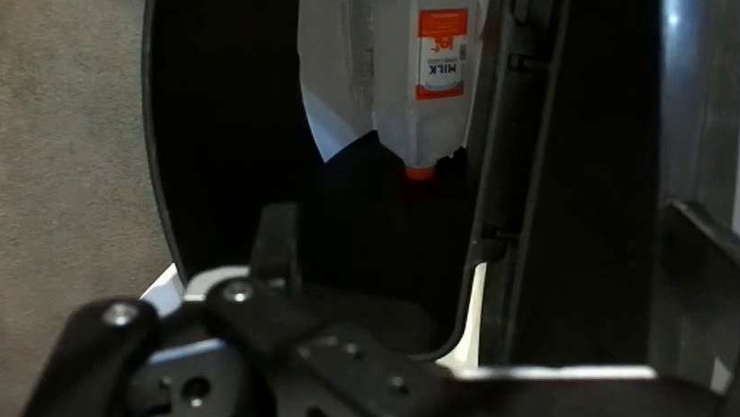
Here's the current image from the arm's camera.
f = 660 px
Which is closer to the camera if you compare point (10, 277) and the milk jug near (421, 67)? milk jug near (421, 67)
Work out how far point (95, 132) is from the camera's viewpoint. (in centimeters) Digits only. 119.5
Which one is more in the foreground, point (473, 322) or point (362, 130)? point (473, 322)
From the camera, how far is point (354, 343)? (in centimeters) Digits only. 9.6
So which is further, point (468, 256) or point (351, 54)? point (351, 54)
